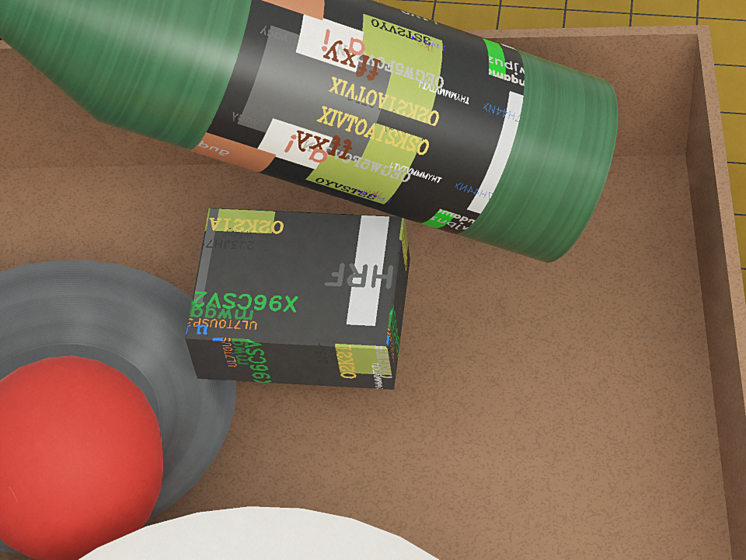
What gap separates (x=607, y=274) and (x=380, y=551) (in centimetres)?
23.1

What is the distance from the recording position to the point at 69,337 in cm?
92.2

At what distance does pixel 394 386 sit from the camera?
87.8cm

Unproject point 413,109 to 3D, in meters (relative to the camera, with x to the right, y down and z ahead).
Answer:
(0.015, -0.063, 0.833)

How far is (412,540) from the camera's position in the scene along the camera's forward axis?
0.857 m

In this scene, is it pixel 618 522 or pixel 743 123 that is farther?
pixel 743 123

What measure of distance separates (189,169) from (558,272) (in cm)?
17.1

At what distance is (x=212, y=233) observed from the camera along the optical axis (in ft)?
2.906

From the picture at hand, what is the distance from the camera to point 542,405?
0.897 metres

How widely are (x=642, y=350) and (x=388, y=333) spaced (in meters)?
0.119

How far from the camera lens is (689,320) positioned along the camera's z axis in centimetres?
92.3

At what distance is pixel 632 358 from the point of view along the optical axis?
35.86 inches

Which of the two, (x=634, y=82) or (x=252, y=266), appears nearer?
(x=252, y=266)

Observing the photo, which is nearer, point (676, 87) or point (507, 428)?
point (507, 428)

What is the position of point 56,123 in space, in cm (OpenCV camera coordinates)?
(-13.7, -6.8, 97.2)

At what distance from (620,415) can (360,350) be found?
0.371 feet

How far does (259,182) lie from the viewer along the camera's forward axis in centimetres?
98.2
